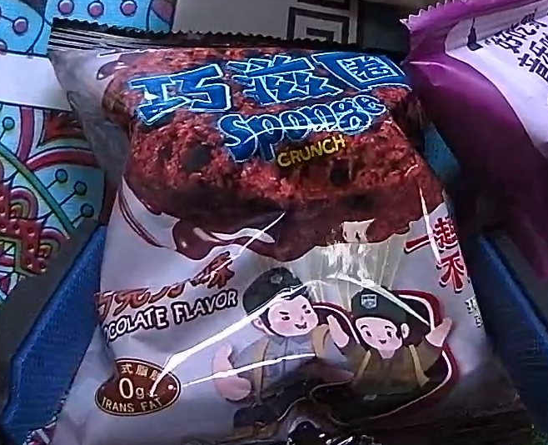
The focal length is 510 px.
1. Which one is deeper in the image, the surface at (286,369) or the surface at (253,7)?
surface at (253,7)
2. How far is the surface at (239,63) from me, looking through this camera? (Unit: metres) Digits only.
0.110
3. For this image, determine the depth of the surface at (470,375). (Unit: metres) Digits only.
0.098
